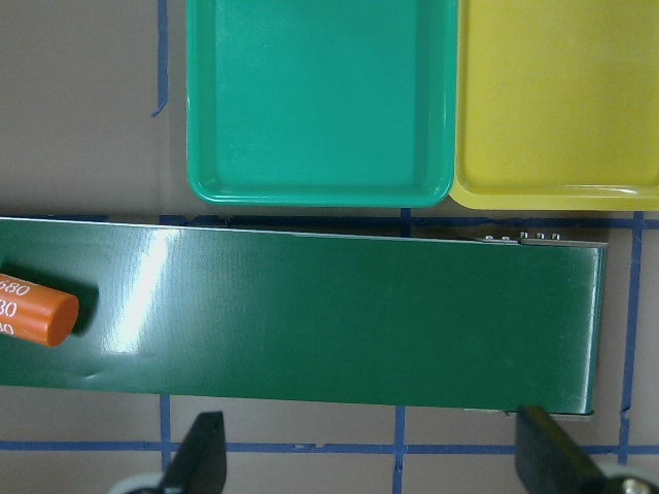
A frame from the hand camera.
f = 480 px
Could the fingertips reach the green tray at x=321, y=100 only by traveling more than 0.5 m in a straight line?
A. No
B. Yes
Answer: A.
The green tray at x=321, y=100 remains still. In the picture, must the orange cylinder travel down or up to get to it?
A. down
B. up
Answer: B.
Someone wants to drag the green tray at x=321, y=100 to the orange cylinder. Do they drag it right or left in the picture?
A. left
B. right
Answer: A.
